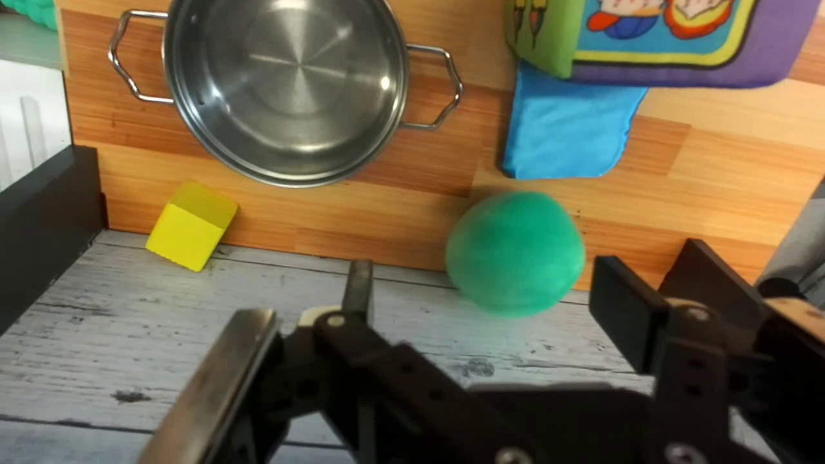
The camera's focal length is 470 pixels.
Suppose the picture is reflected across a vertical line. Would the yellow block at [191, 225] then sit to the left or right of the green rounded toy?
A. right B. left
A
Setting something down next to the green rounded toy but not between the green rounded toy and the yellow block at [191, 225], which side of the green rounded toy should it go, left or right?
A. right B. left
A
